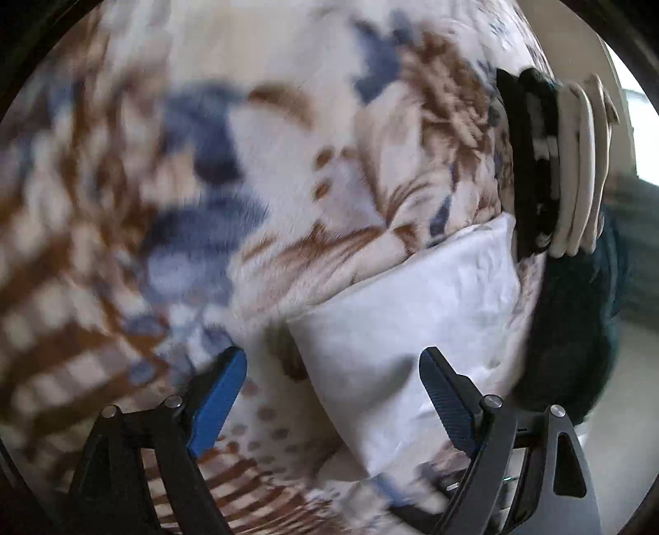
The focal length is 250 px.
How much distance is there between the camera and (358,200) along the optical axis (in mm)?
116

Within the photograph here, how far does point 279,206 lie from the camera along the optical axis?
0.307ft

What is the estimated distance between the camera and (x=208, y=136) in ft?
0.24

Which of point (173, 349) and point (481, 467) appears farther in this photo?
point (173, 349)

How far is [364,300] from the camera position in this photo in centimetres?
11.8

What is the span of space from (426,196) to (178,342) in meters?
0.16

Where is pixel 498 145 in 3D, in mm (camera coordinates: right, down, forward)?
(186, -149, 204)

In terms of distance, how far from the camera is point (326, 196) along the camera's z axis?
0.345ft

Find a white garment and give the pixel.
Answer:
(412, 313)

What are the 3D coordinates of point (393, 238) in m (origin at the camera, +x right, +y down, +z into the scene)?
(0.034, -0.022, 0.134)

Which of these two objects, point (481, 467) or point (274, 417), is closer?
point (481, 467)

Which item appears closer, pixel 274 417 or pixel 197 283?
pixel 197 283

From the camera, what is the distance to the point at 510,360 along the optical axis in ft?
1.57

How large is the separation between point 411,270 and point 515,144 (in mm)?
285

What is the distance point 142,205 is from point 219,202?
0.03 meters

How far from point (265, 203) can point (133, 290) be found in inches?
2.30

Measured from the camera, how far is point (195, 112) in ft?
0.22

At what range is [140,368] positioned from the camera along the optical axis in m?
0.07
